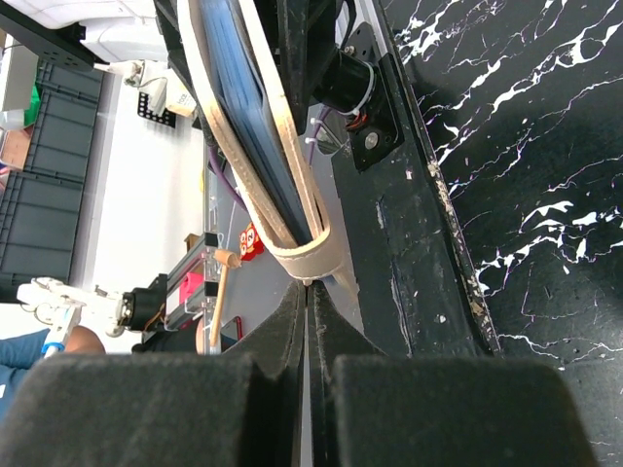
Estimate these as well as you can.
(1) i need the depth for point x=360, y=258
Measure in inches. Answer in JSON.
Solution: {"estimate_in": 16.8}
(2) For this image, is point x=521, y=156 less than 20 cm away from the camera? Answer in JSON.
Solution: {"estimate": false}
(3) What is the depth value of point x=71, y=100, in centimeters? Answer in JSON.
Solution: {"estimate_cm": 236.3}
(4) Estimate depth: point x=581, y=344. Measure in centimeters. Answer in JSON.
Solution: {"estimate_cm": 24.3}
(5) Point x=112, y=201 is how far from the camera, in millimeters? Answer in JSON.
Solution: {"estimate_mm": 2254}
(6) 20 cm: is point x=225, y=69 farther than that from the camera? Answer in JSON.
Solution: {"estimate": false}
